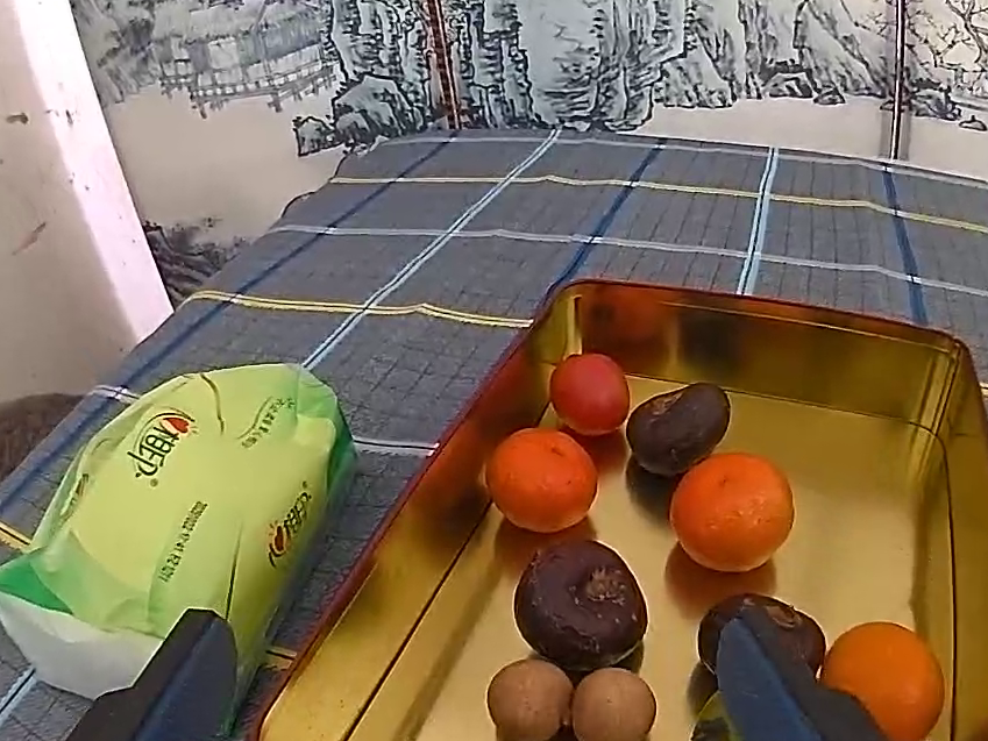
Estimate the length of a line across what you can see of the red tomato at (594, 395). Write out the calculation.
True span ≈ 3.2 cm
Endpoints: (549, 395), (630, 395)
Span in the image = 630 - 549 = 81 px
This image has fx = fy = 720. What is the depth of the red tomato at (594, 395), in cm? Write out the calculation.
Distance = focal length · true span / span in the image = 720 · 3.2 / 81 = 28.4 cm
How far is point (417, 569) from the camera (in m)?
0.22
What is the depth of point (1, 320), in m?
0.81
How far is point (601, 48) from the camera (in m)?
0.67
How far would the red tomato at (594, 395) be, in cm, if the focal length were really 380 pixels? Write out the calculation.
Distance = focal length · true span / span in the image = 380 · 3.2 / 81 = 15.0 cm
